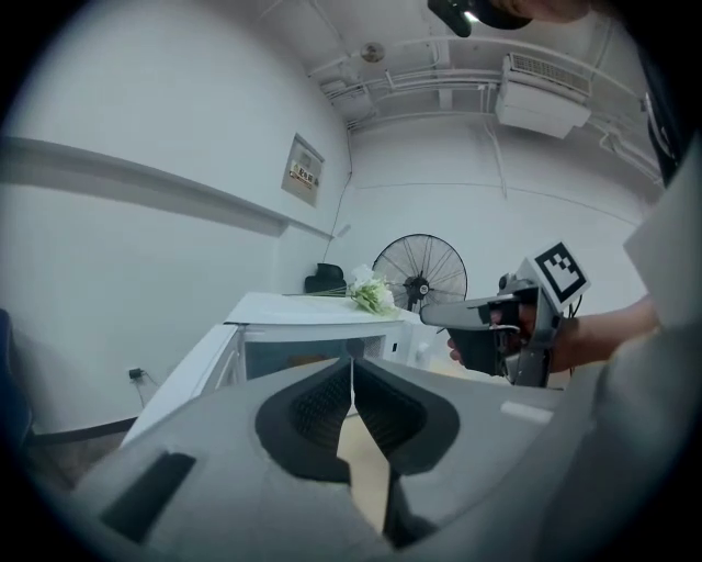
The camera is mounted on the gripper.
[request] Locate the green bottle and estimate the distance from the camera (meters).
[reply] I can't tell, because I don't see any green bottle.
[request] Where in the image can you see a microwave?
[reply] x=313, y=330
